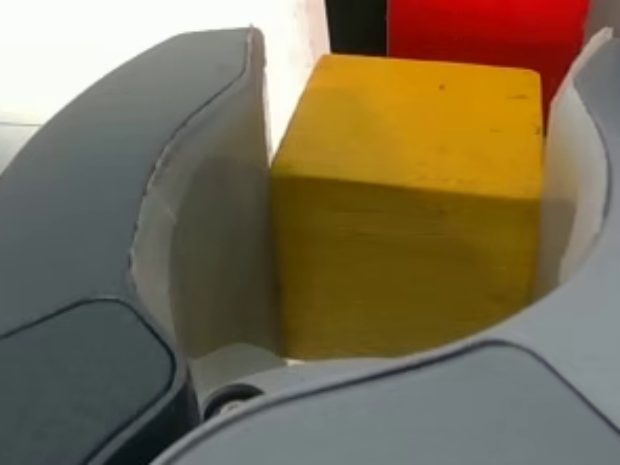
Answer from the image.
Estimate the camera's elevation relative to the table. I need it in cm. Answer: 19.5
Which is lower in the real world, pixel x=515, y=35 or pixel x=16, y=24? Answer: pixel x=16, y=24
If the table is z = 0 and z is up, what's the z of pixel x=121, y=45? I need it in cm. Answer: 0.0
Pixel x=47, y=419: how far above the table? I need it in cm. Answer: 16.2
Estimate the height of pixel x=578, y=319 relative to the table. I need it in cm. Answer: 14.6
